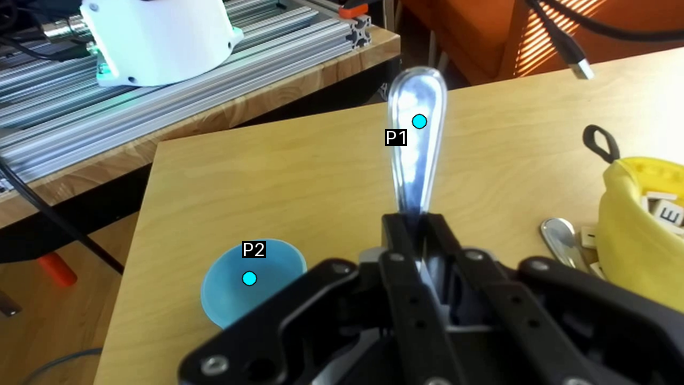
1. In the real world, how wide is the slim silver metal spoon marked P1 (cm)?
roughly 2.0 centimetres
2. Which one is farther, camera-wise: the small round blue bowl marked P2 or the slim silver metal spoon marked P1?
the small round blue bowl
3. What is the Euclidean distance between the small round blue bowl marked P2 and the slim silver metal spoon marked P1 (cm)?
roughly 18.2 centimetres
